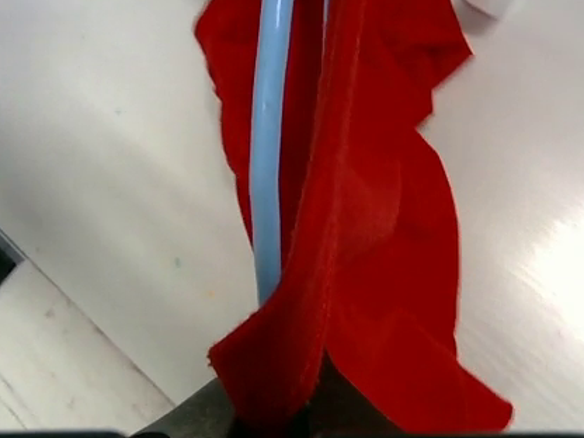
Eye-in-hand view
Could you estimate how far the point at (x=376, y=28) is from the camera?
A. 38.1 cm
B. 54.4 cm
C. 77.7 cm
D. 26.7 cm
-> A.
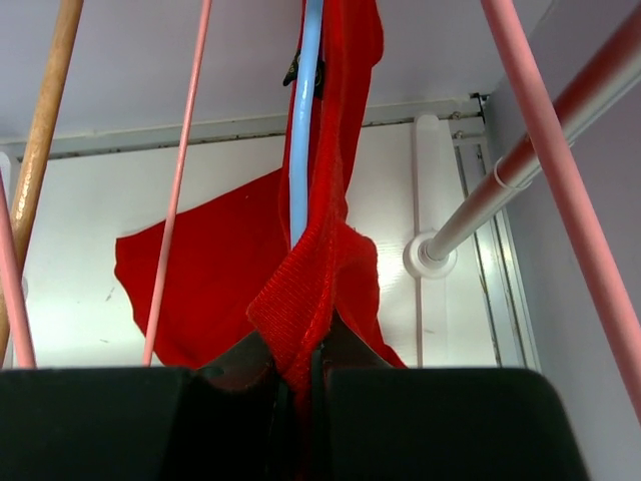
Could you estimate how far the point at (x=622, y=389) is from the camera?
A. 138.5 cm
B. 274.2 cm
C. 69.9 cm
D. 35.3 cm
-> D.
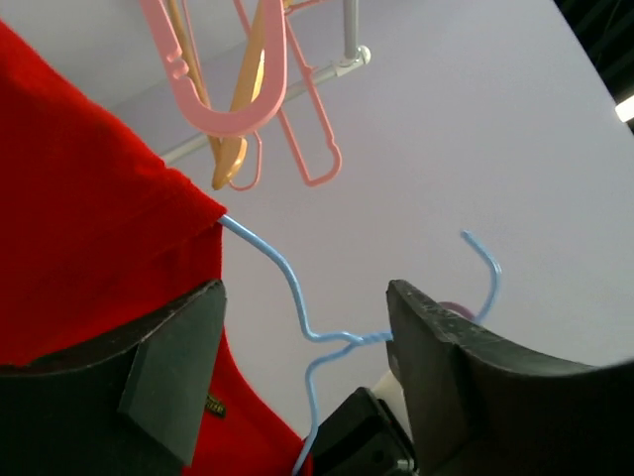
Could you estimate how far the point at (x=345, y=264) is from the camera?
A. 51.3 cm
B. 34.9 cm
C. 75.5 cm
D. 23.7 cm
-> C.
